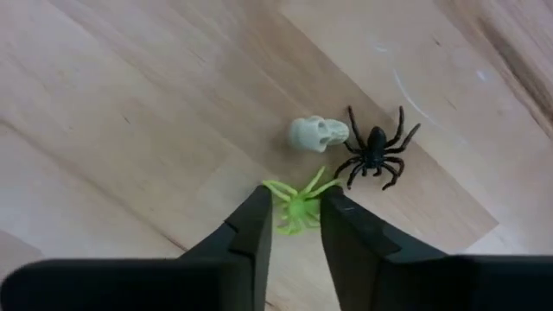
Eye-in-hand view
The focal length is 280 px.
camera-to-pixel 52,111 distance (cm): 9
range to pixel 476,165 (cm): 10
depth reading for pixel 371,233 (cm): 7
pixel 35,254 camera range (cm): 11
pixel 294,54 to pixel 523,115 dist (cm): 8
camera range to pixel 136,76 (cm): 9
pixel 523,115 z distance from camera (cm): 10
